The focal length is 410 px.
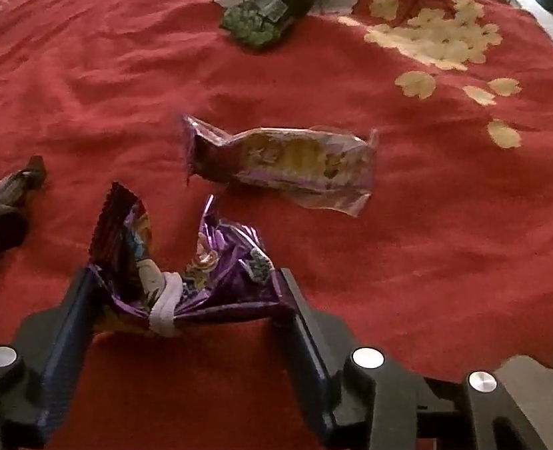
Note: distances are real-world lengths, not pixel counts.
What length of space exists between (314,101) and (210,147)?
0.219 feet

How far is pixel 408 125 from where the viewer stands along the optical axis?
0.169m

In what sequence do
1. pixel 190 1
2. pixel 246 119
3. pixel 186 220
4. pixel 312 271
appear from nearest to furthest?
pixel 312 271
pixel 186 220
pixel 246 119
pixel 190 1

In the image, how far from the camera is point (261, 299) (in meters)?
0.109

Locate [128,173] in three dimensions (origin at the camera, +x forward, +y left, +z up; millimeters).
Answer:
(183, 69, 24)

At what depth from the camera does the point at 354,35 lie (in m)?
0.208

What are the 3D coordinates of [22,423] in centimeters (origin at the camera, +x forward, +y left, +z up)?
(5.8, 4.3, -3.8)

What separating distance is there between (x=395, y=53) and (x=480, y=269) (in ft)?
0.396

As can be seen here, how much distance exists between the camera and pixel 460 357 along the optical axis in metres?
0.109

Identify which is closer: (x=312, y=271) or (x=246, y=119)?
(x=312, y=271)

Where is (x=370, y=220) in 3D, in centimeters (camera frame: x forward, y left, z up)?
(14.8, -3.5, 0.1)

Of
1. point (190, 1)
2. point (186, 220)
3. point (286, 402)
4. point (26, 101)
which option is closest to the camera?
point (286, 402)

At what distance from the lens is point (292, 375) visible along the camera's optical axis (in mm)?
96

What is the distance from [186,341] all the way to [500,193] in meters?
0.126

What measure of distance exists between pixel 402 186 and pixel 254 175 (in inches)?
2.30

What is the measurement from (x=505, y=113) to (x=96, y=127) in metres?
0.212

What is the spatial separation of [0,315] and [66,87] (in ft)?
0.561

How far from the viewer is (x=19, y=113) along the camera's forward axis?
0.231 metres

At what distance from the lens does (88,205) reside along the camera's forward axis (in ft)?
0.573

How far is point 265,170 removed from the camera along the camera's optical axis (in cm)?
16.1

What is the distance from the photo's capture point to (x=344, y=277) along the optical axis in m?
0.136

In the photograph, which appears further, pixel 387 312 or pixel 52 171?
pixel 52 171
